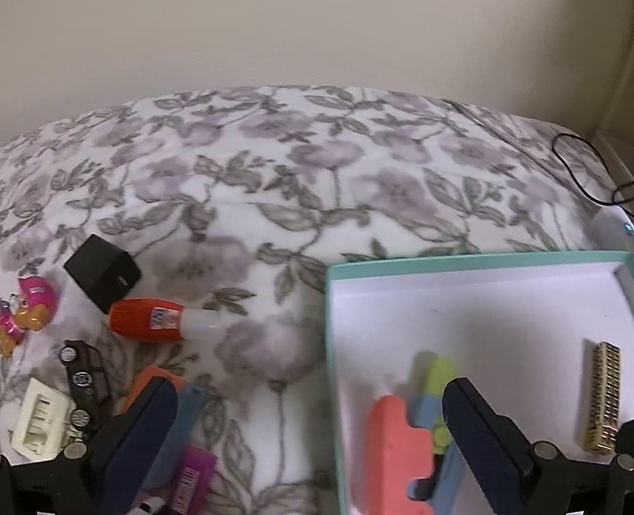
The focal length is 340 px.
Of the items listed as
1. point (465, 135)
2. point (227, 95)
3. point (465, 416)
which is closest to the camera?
point (465, 416)

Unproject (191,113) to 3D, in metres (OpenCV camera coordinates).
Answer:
(-0.153, -0.182, 0.367)

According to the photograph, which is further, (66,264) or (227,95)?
(227,95)

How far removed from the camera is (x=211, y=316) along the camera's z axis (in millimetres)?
192

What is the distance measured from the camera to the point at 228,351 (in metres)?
0.192

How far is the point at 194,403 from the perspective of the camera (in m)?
0.159

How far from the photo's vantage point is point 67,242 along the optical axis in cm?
24.6

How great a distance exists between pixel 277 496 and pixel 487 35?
21.42 inches

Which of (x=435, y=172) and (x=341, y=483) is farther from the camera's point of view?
(x=435, y=172)

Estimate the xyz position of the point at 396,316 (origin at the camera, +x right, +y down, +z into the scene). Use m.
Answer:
(0.050, 0.037, 0.203)

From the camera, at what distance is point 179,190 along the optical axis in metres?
0.273

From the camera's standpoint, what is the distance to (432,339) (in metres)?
0.194

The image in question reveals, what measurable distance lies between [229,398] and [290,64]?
41.0cm

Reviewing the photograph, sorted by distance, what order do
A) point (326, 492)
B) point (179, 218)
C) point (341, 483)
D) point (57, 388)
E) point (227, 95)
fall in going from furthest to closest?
point (227, 95), point (179, 218), point (57, 388), point (326, 492), point (341, 483)

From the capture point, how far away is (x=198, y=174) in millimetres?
288

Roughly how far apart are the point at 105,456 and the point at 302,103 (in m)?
0.388

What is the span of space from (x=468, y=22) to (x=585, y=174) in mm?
252

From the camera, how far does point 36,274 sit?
22.6 centimetres

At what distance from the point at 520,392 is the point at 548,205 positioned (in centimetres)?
20.2

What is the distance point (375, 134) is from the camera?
328 mm

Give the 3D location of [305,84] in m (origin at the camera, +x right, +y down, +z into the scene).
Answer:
(-0.015, -0.241, 0.419)

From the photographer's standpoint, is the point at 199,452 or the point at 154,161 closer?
the point at 199,452

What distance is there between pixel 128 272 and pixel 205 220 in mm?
74
